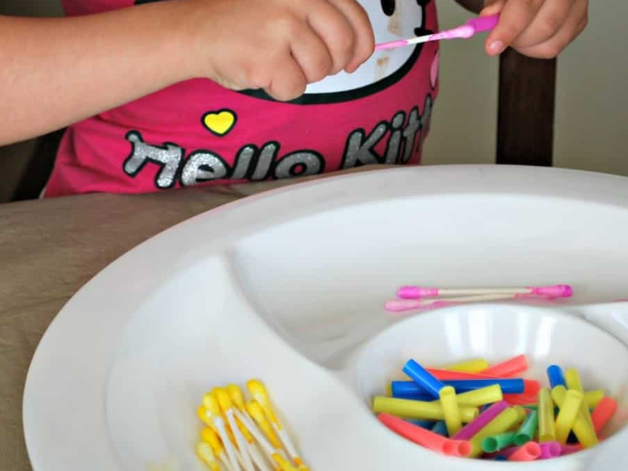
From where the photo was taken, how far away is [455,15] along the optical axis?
1786 mm

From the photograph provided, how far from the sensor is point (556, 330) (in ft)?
2.10

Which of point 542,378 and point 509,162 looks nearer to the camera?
point 542,378

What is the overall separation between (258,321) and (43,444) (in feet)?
0.51

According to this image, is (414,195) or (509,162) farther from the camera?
(509,162)

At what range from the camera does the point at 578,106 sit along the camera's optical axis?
1.77 metres

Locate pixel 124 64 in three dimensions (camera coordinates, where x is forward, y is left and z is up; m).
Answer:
(0.76, 0.13, 0.11)

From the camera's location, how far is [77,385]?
0.56m

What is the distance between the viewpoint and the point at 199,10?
740mm

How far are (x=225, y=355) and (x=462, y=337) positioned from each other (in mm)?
134

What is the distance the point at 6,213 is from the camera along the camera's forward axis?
79 centimetres

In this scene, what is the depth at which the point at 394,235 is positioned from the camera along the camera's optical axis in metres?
0.75

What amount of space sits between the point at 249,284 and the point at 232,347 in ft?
0.22

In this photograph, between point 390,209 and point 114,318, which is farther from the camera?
point 390,209

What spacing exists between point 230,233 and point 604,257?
238 mm

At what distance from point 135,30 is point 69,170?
273mm

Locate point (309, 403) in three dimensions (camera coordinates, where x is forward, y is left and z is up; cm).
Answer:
(59, 0, -9)

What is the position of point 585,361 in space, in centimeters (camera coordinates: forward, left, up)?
(63, -15, -7)

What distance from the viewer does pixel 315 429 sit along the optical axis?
57cm

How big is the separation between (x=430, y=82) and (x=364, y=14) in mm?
370

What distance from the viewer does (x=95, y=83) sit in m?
0.77

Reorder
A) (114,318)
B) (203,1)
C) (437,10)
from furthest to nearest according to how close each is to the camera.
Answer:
(437,10) → (203,1) → (114,318)

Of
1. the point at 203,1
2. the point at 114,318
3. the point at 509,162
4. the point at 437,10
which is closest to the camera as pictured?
the point at 114,318
